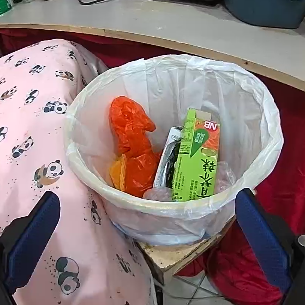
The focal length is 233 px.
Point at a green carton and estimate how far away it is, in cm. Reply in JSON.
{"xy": [196, 156], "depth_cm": 30.9}
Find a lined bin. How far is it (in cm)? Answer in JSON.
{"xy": [267, 119], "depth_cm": 23.8}
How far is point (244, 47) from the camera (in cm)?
33.6
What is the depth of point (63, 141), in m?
0.249
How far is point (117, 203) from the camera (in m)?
0.196
